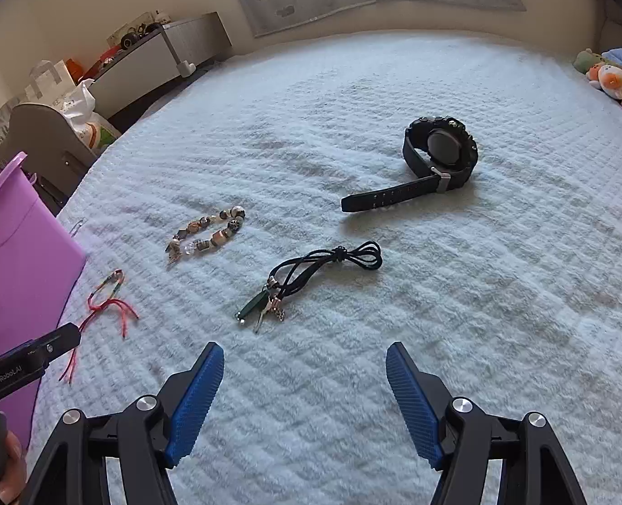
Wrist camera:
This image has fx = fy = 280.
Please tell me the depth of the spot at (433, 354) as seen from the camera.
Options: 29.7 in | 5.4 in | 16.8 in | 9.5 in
5.4 in
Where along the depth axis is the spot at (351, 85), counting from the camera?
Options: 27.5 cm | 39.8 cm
39.8 cm
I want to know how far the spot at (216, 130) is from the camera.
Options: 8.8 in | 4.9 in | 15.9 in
15.9 in
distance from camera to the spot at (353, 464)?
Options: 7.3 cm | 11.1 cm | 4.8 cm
11.1 cm
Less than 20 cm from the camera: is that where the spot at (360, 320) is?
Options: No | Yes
Yes
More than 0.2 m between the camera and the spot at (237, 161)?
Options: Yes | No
Yes
